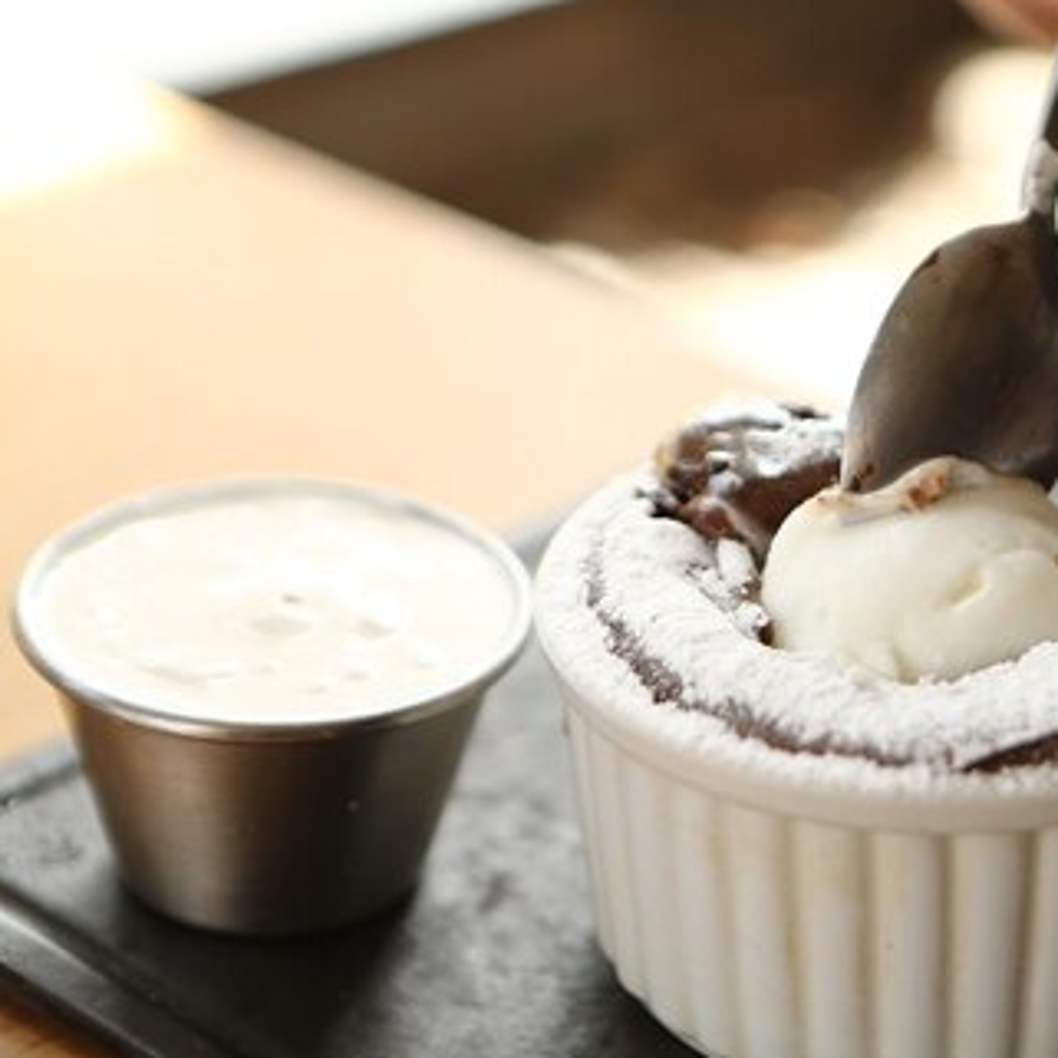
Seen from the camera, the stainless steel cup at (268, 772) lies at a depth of 48 cm.
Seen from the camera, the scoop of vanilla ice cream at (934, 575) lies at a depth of 47 cm.
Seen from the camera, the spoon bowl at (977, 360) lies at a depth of 49 cm.
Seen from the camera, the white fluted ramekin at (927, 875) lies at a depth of 46 cm.
